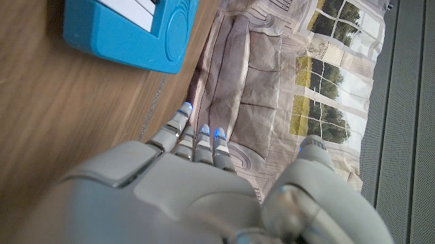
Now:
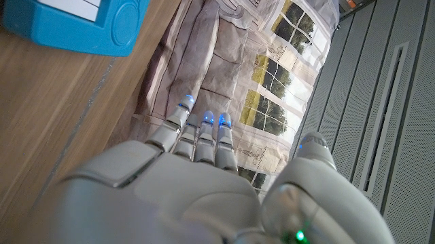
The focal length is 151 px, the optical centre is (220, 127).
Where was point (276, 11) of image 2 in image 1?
[310, 9]
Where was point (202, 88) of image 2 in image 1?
[242, 103]
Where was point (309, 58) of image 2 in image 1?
[360, 48]
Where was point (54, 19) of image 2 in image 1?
[113, 23]
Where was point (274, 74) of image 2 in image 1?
[321, 73]
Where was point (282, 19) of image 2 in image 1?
[318, 15]
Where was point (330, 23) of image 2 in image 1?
[379, 4]
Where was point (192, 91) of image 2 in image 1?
[232, 107]
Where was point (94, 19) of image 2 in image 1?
[149, 29]
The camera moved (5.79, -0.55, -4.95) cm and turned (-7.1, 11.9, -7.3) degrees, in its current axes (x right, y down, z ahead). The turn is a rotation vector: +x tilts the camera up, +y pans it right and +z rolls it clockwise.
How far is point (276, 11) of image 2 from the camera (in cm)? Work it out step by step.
In image 1: (310, 9)
Lens distortion: small, but non-square pixels can throw off triangulation
Depth ≈ 78.6 cm
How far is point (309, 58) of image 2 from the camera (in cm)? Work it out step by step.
In image 1: (360, 48)
Lens distortion: small, but non-square pixels can throw off triangulation
Depth ≈ 90.7 cm
